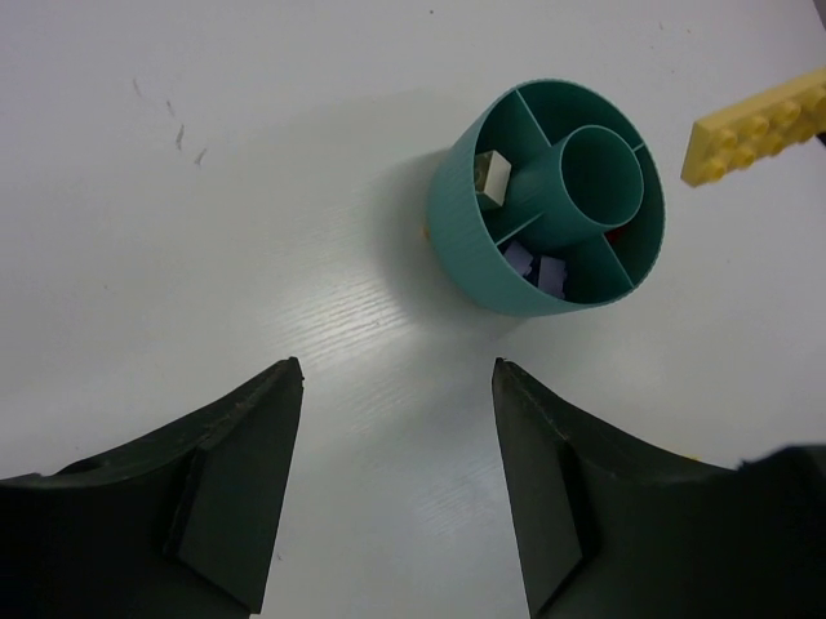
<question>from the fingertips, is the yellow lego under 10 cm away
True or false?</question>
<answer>False.</answer>
